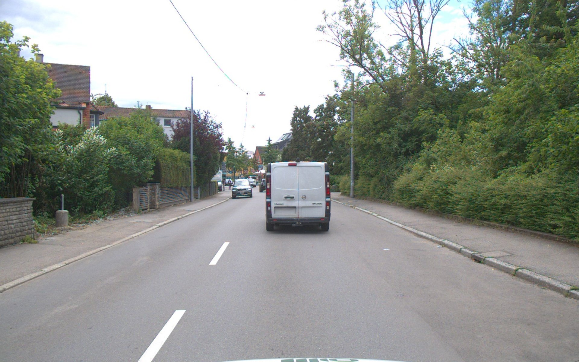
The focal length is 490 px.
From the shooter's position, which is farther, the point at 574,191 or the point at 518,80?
the point at 518,80

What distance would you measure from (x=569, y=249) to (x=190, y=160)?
26.9 meters

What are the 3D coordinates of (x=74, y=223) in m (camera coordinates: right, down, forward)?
(-8.15, 1.62, 18.03)

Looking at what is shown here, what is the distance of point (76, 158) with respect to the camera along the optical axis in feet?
60.9

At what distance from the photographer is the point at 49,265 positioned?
9.77 meters

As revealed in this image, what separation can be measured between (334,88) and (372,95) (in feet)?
8.09

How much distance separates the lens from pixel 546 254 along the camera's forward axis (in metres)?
9.39

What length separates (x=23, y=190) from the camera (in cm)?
1560

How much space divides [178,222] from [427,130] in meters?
13.4

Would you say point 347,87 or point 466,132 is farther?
point 347,87

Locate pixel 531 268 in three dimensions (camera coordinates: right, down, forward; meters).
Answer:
(4.05, 1.47, 8.31)

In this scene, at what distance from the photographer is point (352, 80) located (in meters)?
31.8

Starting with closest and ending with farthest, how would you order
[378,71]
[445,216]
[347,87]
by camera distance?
[445,216] < [378,71] < [347,87]

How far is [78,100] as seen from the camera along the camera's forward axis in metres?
37.8

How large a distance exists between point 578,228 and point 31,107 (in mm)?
13682

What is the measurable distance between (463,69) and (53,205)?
21831 mm

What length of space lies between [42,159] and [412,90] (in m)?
18.0

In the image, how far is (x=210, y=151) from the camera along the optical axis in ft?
126

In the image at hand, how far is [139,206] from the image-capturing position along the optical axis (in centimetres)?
2086

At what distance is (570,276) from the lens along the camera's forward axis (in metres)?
7.56

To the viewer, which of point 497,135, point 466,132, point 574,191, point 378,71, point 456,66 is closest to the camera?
point 574,191

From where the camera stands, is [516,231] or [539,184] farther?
[516,231]

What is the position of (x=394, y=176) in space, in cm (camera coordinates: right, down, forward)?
(523, -10, 2536)
